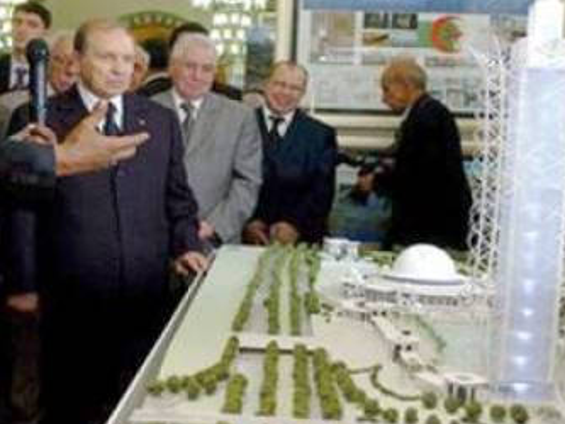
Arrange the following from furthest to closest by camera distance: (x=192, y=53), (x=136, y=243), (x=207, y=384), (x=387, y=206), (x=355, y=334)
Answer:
(x=387, y=206), (x=192, y=53), (x=136, y=243), (x=355, y=334), (x=207, y=384)

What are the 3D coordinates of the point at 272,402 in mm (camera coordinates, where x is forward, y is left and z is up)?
(2036, 16, -308)

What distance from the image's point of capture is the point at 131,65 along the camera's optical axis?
13.7 feet

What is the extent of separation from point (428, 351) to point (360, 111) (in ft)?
14.2

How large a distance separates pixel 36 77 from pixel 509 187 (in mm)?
1684

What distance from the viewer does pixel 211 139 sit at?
536 centimetres

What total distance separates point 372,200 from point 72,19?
25148mm

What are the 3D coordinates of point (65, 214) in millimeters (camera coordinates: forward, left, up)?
(3971, 685, -8)

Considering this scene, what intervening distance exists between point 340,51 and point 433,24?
0.53 m

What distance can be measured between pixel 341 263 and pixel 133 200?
74 cm

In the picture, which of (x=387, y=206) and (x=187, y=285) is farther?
(x=387, y=206)

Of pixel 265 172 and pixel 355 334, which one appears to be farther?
pixel 265 172

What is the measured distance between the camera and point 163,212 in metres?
4.21

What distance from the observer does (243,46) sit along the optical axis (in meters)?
21.8

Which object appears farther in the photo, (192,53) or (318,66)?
(318,66)

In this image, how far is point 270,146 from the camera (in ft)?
19.1

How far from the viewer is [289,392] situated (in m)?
2.18

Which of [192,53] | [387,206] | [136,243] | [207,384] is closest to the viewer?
[207,384]

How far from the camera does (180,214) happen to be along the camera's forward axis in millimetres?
4245

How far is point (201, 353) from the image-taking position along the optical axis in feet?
8.01

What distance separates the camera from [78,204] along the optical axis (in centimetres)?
398

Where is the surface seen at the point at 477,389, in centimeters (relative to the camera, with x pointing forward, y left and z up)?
(213, -33, -30)

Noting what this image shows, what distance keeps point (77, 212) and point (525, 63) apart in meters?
2.13
